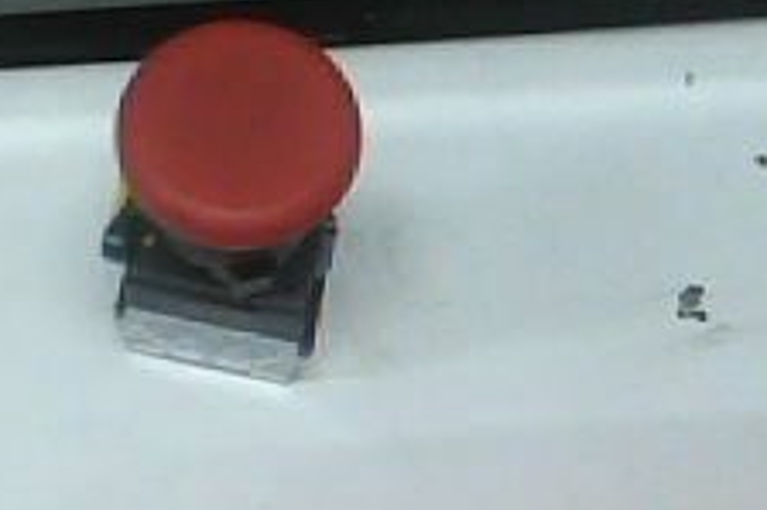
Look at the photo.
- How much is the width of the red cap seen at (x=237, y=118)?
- 0.038 m
